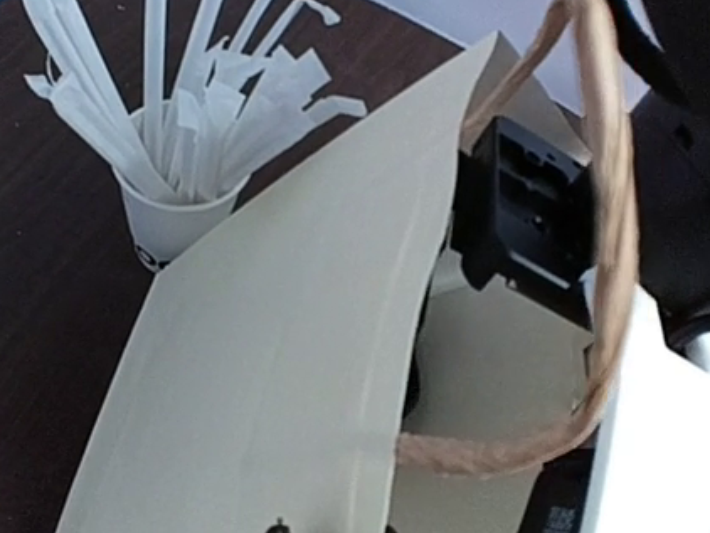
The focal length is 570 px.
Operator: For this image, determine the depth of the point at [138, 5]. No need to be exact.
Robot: approximately 54 cm
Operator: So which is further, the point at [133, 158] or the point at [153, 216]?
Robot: the point at [153, 216]
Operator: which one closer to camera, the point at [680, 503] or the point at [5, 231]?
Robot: the point at [680, 503]
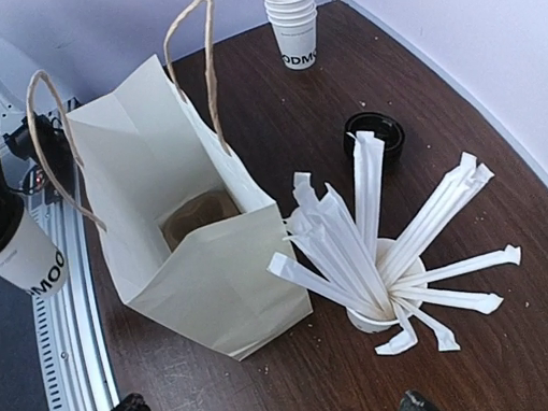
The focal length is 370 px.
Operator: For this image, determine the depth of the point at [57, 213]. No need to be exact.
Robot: approximately 59 cm
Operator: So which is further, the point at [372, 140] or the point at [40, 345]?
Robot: the point at [40, 345]
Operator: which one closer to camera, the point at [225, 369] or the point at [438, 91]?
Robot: the point at [225, 369]
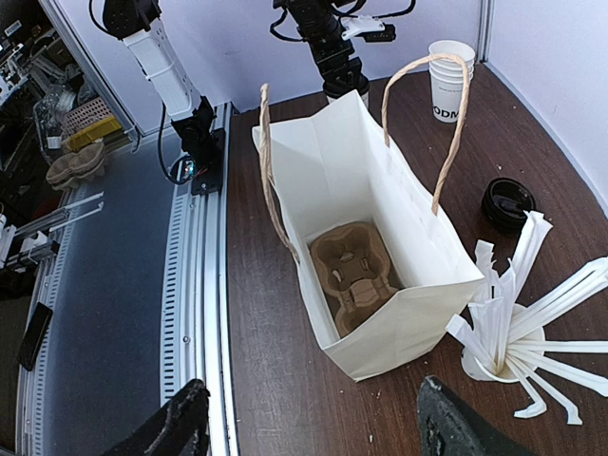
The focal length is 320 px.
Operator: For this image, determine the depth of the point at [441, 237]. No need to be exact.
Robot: approximately 22 cm
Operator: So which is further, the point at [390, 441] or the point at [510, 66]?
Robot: the point at [510, 66]
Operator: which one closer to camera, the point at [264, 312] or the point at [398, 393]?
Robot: the point at [398, 393]
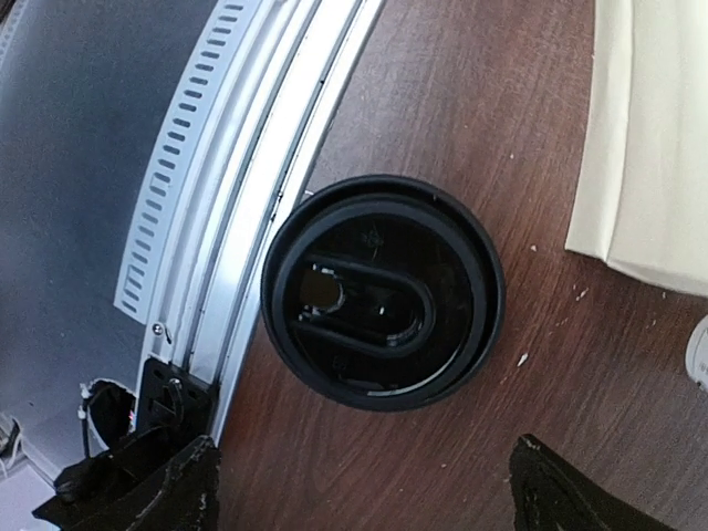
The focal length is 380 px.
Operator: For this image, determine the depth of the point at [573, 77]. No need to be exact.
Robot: approximately 21 cm
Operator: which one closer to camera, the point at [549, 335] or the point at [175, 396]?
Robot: the point at [549, 335]
